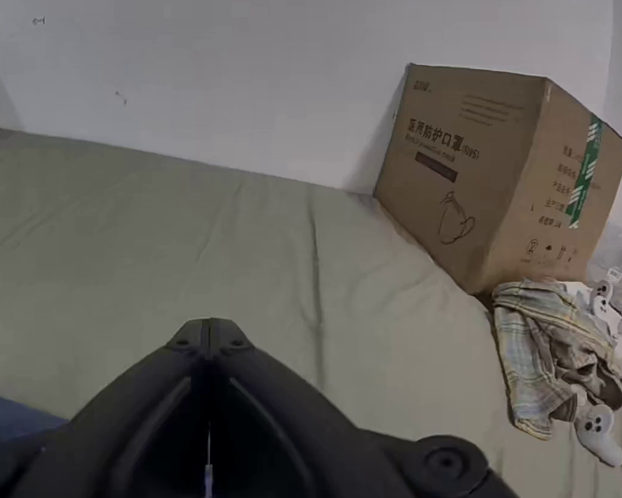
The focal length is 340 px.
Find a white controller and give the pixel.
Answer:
[601, 439]

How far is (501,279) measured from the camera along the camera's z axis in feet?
2.532

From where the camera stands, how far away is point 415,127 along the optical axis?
1037 mm

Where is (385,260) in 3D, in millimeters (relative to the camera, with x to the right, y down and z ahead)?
(171, 29, 783)

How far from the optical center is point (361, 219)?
0.979 m

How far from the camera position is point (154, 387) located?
0.073 metres

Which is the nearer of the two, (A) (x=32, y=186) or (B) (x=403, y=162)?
(A) (x=32, y=186)

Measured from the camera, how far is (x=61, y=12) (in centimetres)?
66.2

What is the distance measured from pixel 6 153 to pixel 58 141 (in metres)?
0.207

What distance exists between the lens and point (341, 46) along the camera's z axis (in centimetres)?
97.3

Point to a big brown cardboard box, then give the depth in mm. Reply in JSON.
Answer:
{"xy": [498, 180], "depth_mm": 718}

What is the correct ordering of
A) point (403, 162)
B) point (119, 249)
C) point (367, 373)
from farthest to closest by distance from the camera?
point (403, 162), point (119, 249), point (367, 373)

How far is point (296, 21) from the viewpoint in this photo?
0.897 meters

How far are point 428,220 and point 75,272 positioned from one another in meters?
0.860

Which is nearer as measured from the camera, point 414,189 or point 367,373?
point 367,373

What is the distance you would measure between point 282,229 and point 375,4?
2.654 feet

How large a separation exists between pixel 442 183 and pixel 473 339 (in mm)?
456

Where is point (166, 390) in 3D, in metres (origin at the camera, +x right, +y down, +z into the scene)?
(-0.032, 0.035, 0.073)

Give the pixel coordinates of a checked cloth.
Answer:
(546, 346)

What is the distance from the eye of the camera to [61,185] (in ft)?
1.928
